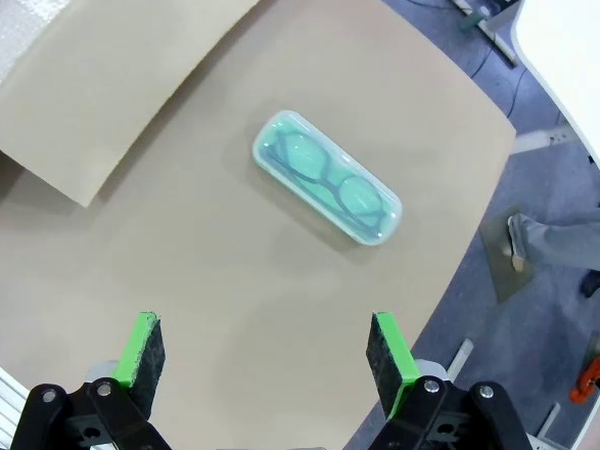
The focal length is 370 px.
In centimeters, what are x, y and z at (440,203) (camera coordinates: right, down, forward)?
(16.0, -2.5, 40.3)

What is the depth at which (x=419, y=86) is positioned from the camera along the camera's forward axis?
401 millimetres

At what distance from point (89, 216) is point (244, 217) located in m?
0.150

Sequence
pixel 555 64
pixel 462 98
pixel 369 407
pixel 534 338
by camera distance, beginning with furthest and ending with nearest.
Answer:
pixel 534 338
pixel 555 64
pixel 462 98
pixel 369 407

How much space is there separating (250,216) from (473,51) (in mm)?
1661

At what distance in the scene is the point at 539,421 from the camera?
1.567 metres

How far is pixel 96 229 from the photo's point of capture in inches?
12.22

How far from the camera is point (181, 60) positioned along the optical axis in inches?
11.79

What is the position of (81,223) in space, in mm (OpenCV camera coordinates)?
(-206, -2, 306)

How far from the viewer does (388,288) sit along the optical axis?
0.384 meters

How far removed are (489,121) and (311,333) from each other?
1.143 ft

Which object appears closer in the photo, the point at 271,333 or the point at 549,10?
the point at 271,333

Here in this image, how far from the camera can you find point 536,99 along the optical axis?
1.593 meters

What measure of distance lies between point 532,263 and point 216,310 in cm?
170.0

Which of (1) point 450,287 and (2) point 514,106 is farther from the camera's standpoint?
(2) point 514,106

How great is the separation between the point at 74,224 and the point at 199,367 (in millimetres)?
183

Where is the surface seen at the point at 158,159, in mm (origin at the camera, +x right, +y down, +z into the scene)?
(-132, -62, 326)

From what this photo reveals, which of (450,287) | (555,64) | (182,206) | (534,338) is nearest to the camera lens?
(182,206)

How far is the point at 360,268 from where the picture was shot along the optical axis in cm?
37.5

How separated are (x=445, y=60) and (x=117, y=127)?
0.386 m

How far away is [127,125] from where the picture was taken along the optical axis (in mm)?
287

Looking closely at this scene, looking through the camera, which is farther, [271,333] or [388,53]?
[388,53]

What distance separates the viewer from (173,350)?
325 millimetres
